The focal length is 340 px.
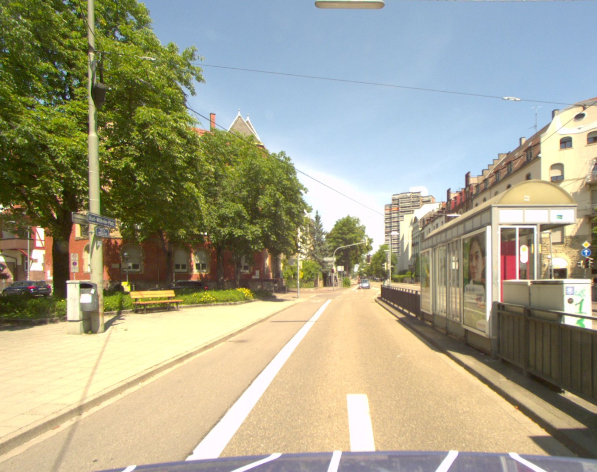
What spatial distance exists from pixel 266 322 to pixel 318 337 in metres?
4.37

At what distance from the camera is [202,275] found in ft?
123

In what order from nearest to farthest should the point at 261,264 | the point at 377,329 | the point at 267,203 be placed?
the point at 377,329, the point at 267,203, the point at 261,264

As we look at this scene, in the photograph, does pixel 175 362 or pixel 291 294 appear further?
pixel 291 294

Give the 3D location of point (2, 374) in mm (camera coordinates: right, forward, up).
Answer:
(-4770, 5955, -2287)

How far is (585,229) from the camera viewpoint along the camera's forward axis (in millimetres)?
33751

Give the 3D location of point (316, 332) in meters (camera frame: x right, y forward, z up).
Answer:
(0.60, 10.14, -2.96)

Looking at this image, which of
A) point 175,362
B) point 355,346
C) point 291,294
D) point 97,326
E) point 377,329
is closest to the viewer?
point 175,362

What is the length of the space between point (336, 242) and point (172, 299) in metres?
47.8

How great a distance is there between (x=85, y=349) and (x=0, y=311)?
6.63 meters

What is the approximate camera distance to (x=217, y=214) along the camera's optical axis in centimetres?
2133

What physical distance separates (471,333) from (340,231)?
2166 inches

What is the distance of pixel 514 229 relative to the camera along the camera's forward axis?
5.27m

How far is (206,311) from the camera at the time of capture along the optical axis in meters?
15.7

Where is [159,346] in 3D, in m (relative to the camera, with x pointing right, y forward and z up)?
(-3.20, 8.21, -2.63)

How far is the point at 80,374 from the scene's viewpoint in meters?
6.00

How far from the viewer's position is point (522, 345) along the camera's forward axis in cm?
420

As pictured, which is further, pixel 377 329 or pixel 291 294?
pixel 291 294

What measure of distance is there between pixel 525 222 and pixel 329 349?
4.77m

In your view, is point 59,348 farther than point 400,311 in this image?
No

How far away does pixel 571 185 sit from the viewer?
1384 inches

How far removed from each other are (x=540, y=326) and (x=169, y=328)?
10043 mm

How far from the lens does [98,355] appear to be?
23.9 feet
